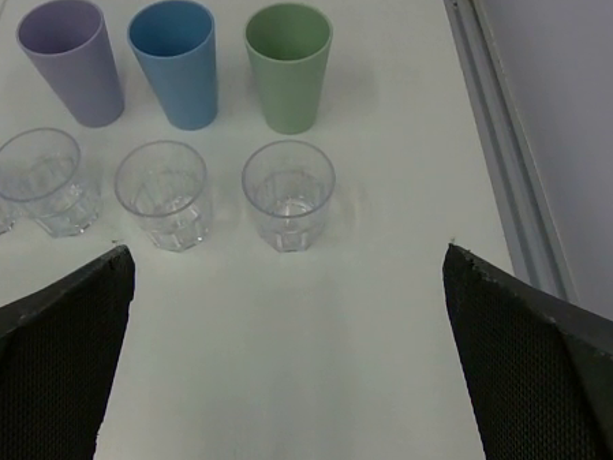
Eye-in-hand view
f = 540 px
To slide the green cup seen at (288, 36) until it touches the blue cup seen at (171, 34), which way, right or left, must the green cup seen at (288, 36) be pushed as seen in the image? Left
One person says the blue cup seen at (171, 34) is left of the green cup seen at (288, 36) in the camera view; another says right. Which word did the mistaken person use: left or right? Right
